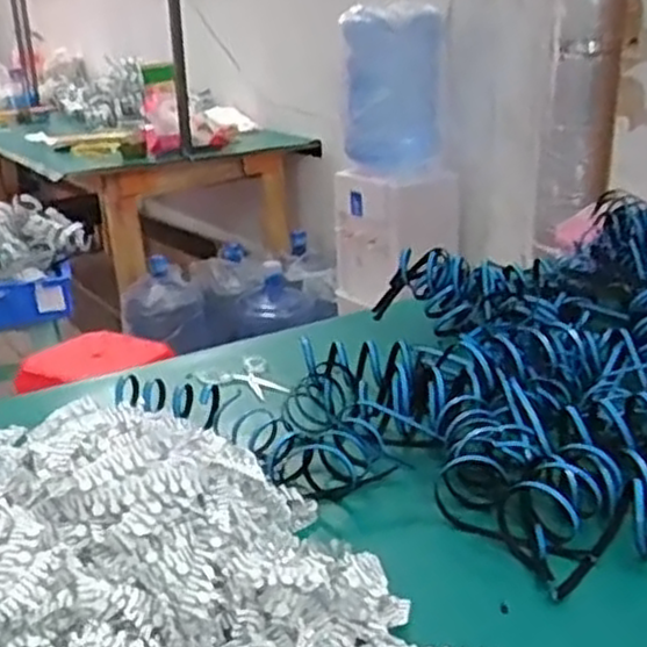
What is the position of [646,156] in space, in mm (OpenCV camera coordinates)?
(515, -266, 1361)

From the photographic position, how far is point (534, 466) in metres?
0.763

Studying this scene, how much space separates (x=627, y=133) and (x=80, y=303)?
68.73 inches

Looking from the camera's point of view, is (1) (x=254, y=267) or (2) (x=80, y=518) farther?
(1) (x=254, y=267)

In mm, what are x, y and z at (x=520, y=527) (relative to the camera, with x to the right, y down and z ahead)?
(174, 180, 732)

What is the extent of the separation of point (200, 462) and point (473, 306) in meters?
0.534

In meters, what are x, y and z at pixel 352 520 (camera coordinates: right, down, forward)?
(0.026, 0.180, 0.757)

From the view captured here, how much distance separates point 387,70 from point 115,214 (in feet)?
2.953

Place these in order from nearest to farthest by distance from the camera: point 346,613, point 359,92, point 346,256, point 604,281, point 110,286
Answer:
point 346,613 → point 604,281 → point 359,92 → point 346,256 → point 110,286

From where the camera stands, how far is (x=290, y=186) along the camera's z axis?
8.378ft

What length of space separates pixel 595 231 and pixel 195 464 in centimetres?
78.0

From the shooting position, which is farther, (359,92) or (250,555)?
(359,92)

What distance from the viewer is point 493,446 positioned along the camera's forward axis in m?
0.788

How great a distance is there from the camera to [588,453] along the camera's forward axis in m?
0.751

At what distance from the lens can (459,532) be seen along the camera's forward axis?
733 millimetres

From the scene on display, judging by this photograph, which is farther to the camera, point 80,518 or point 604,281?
point 604,281

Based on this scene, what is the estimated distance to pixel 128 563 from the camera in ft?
1.997

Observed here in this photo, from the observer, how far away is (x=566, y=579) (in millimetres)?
654

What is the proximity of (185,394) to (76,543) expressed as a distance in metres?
0.313

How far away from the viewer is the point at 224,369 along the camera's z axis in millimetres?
1073

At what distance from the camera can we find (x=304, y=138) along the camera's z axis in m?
2.634

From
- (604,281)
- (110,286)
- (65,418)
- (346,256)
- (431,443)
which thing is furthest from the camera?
(110,286)

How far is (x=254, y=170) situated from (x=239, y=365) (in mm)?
1469
